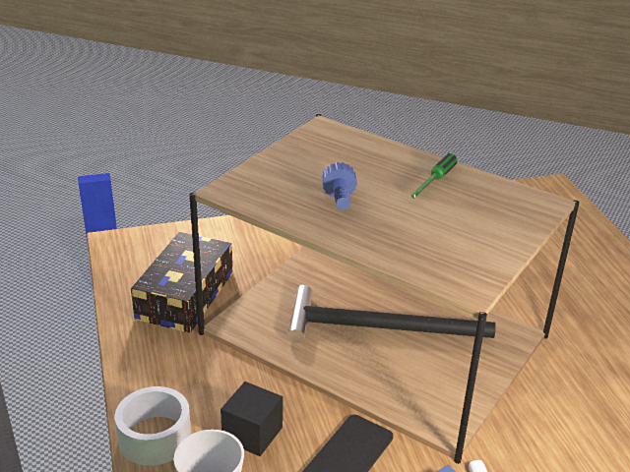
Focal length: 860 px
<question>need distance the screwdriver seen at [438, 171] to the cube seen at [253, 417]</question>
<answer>0.43 m</answer>
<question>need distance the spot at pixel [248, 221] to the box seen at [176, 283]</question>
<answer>0.24 m</answer>
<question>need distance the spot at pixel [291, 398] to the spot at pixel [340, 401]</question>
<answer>0.07 m</answer>
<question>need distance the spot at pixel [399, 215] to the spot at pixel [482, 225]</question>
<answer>0.11 m</answer>
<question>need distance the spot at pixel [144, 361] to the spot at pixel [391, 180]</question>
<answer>0.45 m</answer>
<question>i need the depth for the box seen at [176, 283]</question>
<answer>1.33 m</answer>
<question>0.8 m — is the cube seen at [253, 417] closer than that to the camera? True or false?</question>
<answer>false</answer>
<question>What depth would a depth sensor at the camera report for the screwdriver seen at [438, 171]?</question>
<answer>1.23 m</answer>
